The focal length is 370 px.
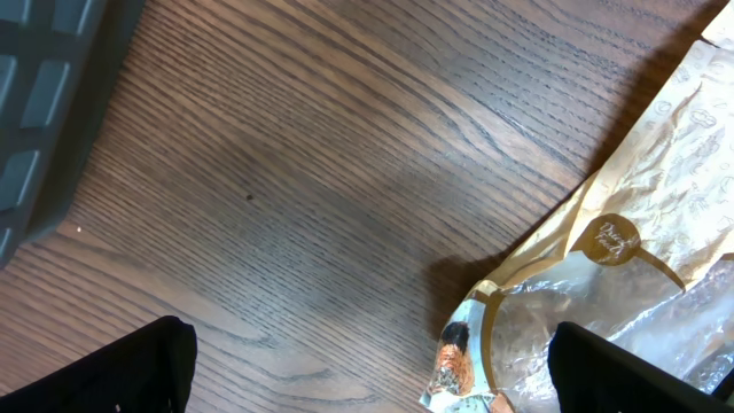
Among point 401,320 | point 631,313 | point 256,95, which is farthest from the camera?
point 401,320

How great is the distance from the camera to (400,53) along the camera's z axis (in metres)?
0.172

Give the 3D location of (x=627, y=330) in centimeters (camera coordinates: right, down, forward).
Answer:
(10.9, 5.2, 15.5)

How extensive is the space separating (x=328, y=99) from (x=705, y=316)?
200 millimetres

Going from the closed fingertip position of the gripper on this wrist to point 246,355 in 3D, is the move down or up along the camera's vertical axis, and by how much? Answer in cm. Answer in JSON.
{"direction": "down", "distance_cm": 5.2}

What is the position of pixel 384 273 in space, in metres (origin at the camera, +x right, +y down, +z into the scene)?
(0.008, 0.035, 0.197)

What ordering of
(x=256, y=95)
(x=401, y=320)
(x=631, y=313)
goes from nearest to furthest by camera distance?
(x=631, y=313) → (x=256, y=95) → (x=401, y=320)

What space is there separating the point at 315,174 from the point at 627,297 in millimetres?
150

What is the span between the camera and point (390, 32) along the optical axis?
0.170 meters

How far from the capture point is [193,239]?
0.657 feet

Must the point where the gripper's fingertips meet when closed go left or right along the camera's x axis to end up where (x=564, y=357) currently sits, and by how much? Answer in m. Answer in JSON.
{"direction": "right", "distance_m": 0.048}

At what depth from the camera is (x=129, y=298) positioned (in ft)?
0.694

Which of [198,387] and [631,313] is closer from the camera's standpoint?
[631,313]

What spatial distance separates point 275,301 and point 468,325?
4.07 inches

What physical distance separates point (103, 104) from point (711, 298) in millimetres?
301

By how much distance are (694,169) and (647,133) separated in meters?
0.023

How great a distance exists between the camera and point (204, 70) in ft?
0.589

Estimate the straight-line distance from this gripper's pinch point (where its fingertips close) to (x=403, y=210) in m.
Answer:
0.101

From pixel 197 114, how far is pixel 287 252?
83 millimetres

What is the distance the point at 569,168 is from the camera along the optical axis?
0.179 m

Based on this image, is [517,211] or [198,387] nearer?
[517,211]

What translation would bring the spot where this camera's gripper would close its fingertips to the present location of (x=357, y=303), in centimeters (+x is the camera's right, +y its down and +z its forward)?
(-0.5, 1.8, 10.7)

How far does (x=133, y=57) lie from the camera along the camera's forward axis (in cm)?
18.0

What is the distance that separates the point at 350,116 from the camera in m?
0.180

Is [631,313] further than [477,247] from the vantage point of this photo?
No

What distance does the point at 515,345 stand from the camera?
162 mm

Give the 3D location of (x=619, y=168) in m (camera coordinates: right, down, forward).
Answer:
(0.113, -0.018, 0.166)
